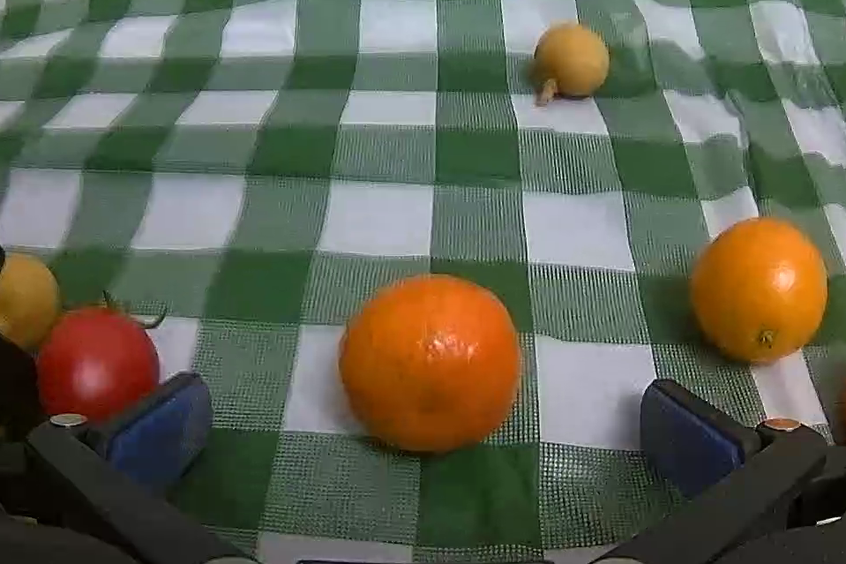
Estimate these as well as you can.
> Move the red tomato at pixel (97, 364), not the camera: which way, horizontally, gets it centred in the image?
right
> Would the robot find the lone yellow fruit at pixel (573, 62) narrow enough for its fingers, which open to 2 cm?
nope
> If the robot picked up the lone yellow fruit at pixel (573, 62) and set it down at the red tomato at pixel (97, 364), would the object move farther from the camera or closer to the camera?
closer
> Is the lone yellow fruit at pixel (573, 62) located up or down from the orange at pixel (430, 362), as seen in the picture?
up
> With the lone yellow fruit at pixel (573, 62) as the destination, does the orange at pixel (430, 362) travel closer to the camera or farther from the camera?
farther
